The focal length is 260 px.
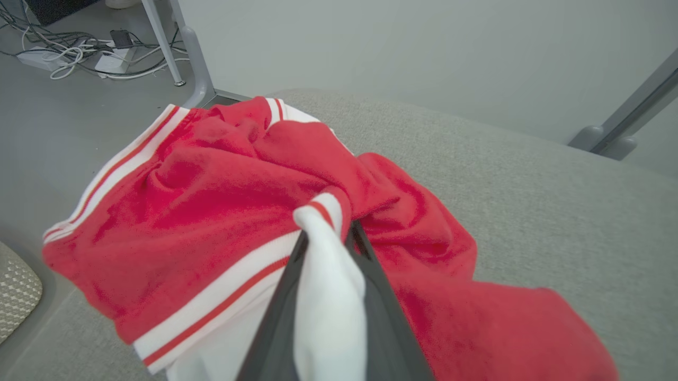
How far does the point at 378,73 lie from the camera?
60.1 cm

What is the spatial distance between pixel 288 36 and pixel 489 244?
62.5cm

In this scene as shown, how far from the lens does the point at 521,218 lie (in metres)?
0.175

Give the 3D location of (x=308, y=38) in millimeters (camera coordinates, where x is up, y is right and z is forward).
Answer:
(330, -65, 597)

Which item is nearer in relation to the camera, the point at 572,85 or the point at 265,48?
the point at 572,85

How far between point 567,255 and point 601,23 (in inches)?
18.31

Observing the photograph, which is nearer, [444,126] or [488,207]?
[488,207]

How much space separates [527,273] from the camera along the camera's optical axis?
5.92 inches

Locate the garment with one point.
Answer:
(212,211)

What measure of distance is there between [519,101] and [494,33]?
0.157 meters

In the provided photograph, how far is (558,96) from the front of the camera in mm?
493

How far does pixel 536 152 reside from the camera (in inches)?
8.73

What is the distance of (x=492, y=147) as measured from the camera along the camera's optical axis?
0.220 metres

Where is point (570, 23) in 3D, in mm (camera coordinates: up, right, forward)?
(259, 379, 402)

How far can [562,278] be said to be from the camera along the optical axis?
0.491 feet

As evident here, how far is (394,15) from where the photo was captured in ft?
1.627

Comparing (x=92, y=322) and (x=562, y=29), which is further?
(x=562, y=29)

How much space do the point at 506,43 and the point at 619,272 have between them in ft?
1.490
